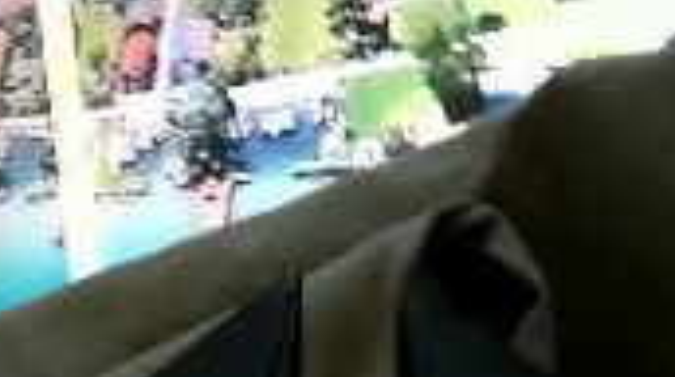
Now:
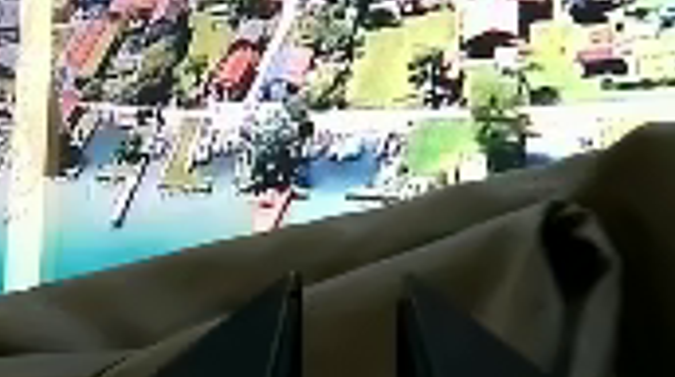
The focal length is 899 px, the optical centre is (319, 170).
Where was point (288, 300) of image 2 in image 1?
on the gripper
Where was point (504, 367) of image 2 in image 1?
on the gripper
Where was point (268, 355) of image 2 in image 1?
on the gripper
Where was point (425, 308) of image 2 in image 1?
on the gripper
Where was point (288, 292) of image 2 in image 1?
on the gripper
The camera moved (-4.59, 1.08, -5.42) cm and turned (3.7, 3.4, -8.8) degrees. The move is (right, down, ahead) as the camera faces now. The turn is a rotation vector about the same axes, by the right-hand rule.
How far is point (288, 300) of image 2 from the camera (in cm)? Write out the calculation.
In image 1: it moves with the camera, so can't triangulate
Estimated depth ≈ 15.0 cm
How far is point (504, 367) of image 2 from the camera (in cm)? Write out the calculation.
In image 1: it moves with the camera, so can't triangulate
Estimated depth ≈ 12.5 cm
